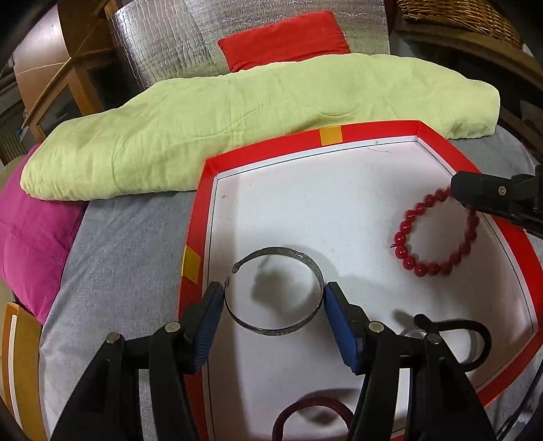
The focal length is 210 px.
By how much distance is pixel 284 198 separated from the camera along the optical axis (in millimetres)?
187

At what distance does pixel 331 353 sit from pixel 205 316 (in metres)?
0.074

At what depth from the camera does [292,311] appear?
0.402 feet

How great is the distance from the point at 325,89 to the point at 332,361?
10.39 inches

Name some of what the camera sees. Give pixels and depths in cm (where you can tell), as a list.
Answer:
- red bead bracelet (430, 269)
- pink cushion (27, 244)
- dark red hair tie (306, 405)
- thin silver bangle (272, 332)
- rolled green quilt (237, 126): 20.4 cm
- red cushion (282, 37)

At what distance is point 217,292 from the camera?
0.351 ft

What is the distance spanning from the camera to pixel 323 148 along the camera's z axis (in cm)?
21.7

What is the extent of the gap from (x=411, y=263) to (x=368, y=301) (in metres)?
0.040

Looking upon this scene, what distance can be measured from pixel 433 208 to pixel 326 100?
0.528 feet

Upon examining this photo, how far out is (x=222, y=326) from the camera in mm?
127

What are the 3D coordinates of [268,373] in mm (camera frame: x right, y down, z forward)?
(-2, 90, 101)

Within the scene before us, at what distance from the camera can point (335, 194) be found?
176mm

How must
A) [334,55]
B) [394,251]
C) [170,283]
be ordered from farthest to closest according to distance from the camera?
1. [334,55]
2. [170,283]
3. [394,251]

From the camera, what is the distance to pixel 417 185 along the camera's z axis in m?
0.161

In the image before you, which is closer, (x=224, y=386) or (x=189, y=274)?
(x=224, y=386)

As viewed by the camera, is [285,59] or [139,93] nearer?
[285,59]

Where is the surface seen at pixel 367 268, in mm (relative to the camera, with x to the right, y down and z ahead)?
(64, 31, 127)

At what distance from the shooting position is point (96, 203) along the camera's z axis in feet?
0.885
